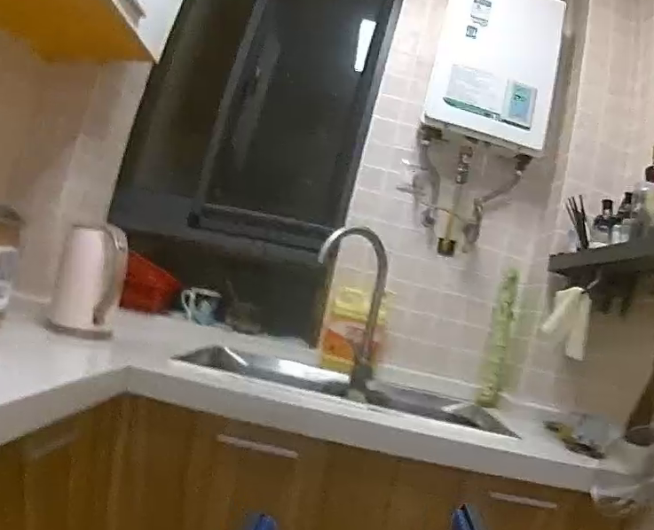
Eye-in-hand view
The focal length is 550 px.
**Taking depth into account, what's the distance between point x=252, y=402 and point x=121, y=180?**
103cm

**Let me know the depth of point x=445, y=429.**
99cm

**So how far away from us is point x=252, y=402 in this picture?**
93cm

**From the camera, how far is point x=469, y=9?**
145cm

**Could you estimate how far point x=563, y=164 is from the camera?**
142cm

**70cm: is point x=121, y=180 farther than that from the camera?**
Yes

